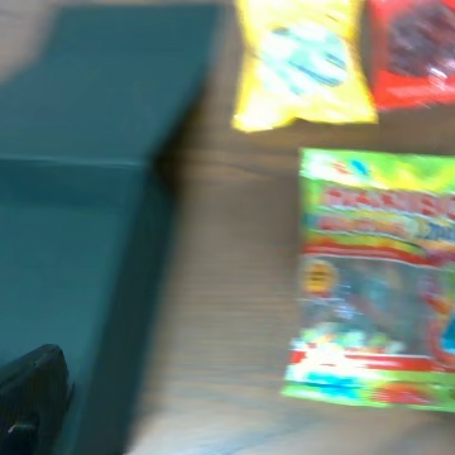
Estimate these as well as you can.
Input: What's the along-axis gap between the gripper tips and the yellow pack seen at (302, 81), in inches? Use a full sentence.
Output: Along the tool axis, the yellow pack seen at (302, 81) sits beyond the tool tip by 11.4 inches.
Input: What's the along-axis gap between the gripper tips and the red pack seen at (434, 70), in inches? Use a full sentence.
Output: Along the tool axis, the red pack seen at (434, 70) sits beyond the tool tip by 11.1 inches.
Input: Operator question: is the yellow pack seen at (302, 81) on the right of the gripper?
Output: yes
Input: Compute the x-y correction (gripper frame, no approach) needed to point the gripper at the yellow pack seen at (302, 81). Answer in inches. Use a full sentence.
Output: The alignment correction needed for the yellow pack seen at (302, 81) in the end effector's frame is 1.3 inches to the right and 1.5 inches up.
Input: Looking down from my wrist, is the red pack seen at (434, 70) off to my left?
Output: no
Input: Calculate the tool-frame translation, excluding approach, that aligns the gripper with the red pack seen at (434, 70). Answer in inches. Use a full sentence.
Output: The alignment correction needed for the red pack seen at (434, 70) in the gripper's frame is 5.4 inches to the right and 1.9 inches up.
